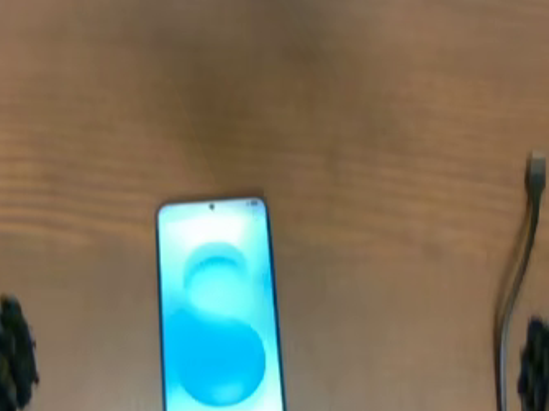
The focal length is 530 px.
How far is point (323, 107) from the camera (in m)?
0.384
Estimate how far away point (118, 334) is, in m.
0.337
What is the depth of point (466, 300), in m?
0.360
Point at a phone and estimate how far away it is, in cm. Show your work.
Location: (217, 292)
Endpoints: (161, 332), (277, 326)
Size in the image = √((277 − 161)² + (332 − 326)²) = 116 px
True size ≈ 7.3 cm
Depth = focal length × true size ÷ size in the image = 530 × 7.3 ÷ 116 = 33.4 cm
